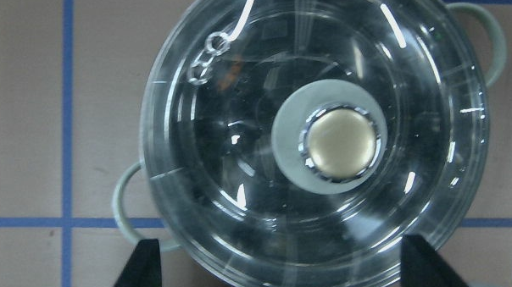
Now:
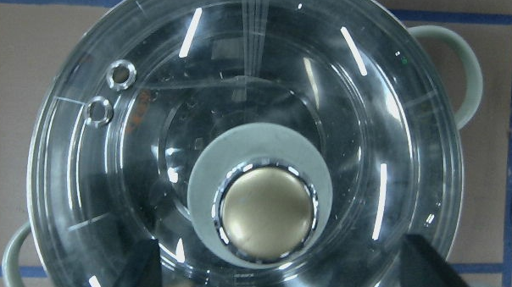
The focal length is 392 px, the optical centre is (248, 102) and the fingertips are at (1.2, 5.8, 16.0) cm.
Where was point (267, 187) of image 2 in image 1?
[340, 124]
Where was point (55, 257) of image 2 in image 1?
[160, 190]
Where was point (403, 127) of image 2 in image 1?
[438, 93]
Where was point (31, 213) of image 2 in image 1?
[143, 152]
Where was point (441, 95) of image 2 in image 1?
[475, 66]
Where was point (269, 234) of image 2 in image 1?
[345, 158]
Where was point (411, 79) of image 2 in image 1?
[449, 52]
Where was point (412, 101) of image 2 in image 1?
[449, 72]
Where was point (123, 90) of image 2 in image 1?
[216, 56]
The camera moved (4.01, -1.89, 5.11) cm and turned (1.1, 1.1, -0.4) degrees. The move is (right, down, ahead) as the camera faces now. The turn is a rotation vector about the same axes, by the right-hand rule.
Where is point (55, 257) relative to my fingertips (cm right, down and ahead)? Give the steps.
Same point in image 1: (160, 190)
Lens distortion: small
With the camera's turn undone = (160, 190) rotated by (-1.1, -1.1, 0.4) degrees = (151, 198)
Shift in x = 151 - 55 = 96 px
Pixels from centre = 151 - 248 = -97 px
Depth = (focal length * move right - pixels from centre * move ahead) / shift = (392 * 4.01 - (-97) * 5.11) / 96 = (1571.92 - (-495.67)) / 96 = 2067.59 / 96 = 21.5 cm
Right of the camera = (x - centre x) * depth / focal length = (55 - 248) * 21.5 / 392 = -10.6 cm
Down from the camera = (y - centre y) * depth / focal length = (257 - 102) * 21.5 / 392 = 8.5 cm
Offset = (right, down, depth) - fingertips = (-10.6, 8.5, 21.5) - (1.2, 5.8, 16.0) = (-11.8, 2.7, 5.5) cm
Would the fingertips close on that exact spot? no
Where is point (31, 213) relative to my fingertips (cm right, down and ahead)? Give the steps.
Same point in image 1: (143, 152)
Lens distortion: small
With the camera's turn undone = (143, 152) rotated by (-1.1, -1.1, 0.4) degrees = (134, 159)
Shift in x = 134 - 31 = 103 px
Pixels from centre = 134 - 248 = -114 px
Depth = (focal length * move right - pixels from centre * move ahead) / shift = (392 * 4.01 - (-114) * 5.11) / 103 = (1571.92 - (-582.54)) / 103 = 2154.46 / 103 = 20.9 cm
Right of the camera = (x - centre x) * depth / focal length = (31 - 248) * 20.9 / 392 = -11.6 cm
Down from the camera = (y - centre y) * depth / focal length = (213 - 102) * 20.9 / 392 = 5.9 cm
Offset = (right, down, depth) - fingertips = (-11.6, 5.9, 20.9) - (1.2, 5.8, 16.0) = (-12.8, 0.1, 4.9) cm
Would the fingertips close on that exact spot? no
